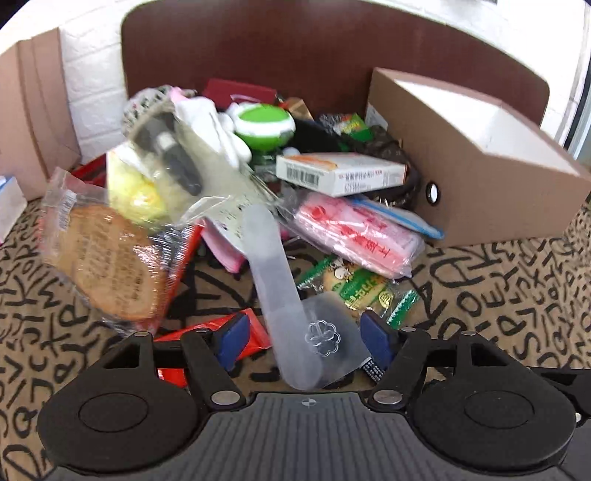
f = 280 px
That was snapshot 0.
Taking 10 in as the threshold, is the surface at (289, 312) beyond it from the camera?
No.
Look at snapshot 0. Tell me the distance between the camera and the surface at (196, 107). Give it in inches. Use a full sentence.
The surface at (196, 107) lies at roughly 8.8 in from the camera.
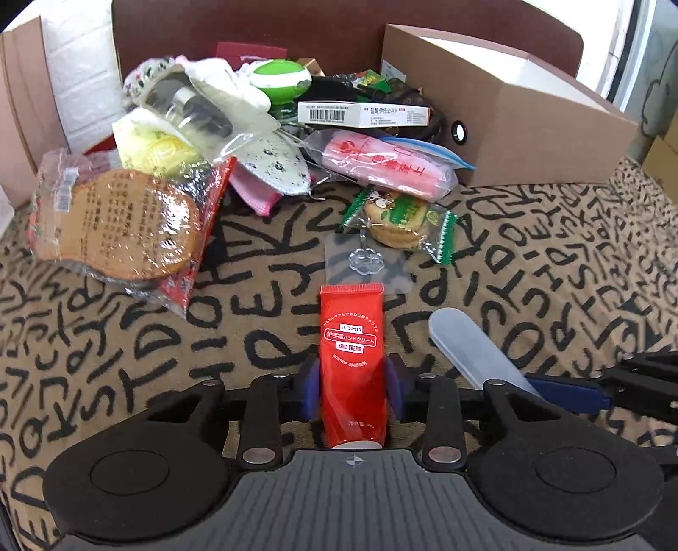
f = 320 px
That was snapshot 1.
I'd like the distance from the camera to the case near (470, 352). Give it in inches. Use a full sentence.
The estimated depth of the case near (470, 352) from the camera is 6.5 in.
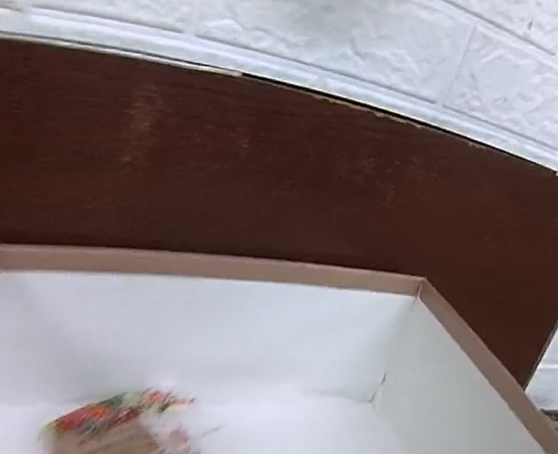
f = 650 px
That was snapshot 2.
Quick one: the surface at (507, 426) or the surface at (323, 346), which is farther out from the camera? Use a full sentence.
Given the surface at (323, 346) and the surface at (507, 426), the farther one from the lens is the surface at (323, 346).
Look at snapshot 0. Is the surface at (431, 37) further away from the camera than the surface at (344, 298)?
Yes.
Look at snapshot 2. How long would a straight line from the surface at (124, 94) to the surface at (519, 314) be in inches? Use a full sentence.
From the surface at (124, 94) to the surface at (519, 314) it is 15.0 in.
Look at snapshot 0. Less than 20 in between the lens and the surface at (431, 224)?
Yes.
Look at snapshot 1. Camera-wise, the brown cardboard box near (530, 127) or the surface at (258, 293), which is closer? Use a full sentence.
Of the two, the brown cardboard box near (530, 127) and the surface at (258, 293), the one nearest the camera is the surface at (258, 293).
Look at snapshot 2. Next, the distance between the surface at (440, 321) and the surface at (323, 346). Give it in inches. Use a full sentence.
The estimated distance from the surface at (323, 346) to the surface at (440, 321) is 3.4 in.
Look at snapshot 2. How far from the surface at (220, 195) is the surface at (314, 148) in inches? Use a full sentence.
Between the surface at (314, 148) and the surface at (220, 195), the distance is 2.6 in.
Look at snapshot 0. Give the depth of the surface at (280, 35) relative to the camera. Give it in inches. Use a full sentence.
Seen from the camera, the surface at (280, 35) lies at a depth of 11.8 in.
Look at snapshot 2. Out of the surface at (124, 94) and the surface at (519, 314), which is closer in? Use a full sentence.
Of the surface at (124, 94) and the surface at (519, 314), the one in front from the camera's view is the surface at (124, 94).
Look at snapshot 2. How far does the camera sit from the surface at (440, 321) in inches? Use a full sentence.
From the look of it, the surface at (440, 321) is 17.3 in from the camera.
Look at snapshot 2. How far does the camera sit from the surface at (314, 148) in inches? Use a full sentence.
Along the camera's viewing axis, the surface at (314, 148) is 16.0 in out.
